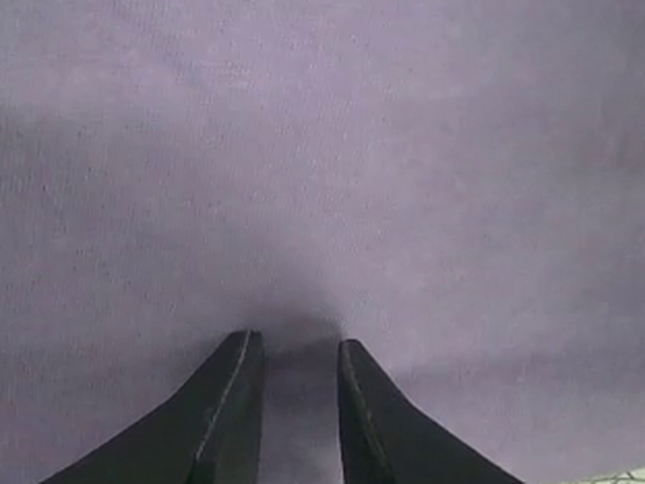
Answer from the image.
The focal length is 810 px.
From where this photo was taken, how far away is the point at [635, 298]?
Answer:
17.1 cm
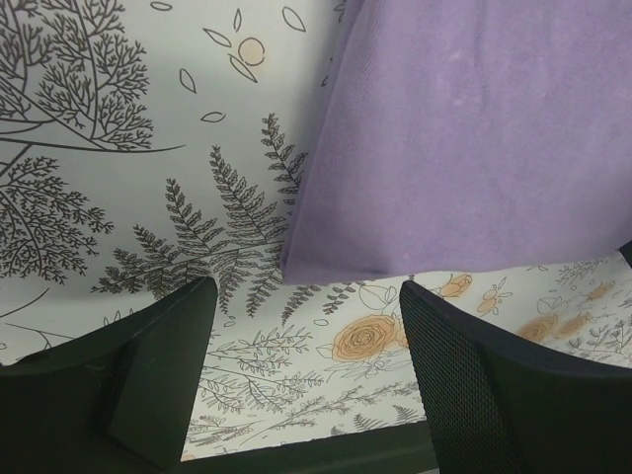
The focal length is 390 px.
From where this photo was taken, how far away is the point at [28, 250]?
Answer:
12.2 cm
